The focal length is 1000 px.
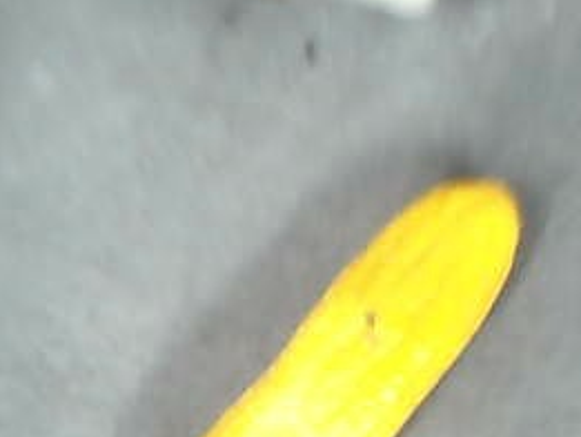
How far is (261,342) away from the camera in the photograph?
0.889 ft

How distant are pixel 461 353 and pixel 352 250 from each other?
0.040 meters

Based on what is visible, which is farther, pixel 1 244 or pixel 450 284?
pixel 1 244

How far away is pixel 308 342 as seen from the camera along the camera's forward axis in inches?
9.43

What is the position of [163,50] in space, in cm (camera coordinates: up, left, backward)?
(4.6, 3.5, -28.5)

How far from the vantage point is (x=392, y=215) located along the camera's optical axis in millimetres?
274

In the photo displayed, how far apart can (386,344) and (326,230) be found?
0.050 m

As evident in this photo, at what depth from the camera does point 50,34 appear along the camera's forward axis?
0.287 m

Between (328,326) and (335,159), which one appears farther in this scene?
(335,159)

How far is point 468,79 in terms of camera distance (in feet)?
0.911

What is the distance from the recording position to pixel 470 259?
240 mm

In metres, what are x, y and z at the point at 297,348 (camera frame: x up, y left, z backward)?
(-0.031, -0.002, -0.241)

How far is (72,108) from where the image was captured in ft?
0.930

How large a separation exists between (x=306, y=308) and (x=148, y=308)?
1.71 inches

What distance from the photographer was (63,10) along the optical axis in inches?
11.34

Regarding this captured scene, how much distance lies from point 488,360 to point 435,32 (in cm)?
9.0

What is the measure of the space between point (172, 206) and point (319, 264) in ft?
0.143

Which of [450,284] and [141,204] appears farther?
[141,204]

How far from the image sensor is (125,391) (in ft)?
0.890

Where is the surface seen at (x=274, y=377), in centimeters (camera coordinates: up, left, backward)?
(-3.8, 0.4, -23.9)

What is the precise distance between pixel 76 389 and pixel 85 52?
0.094 m
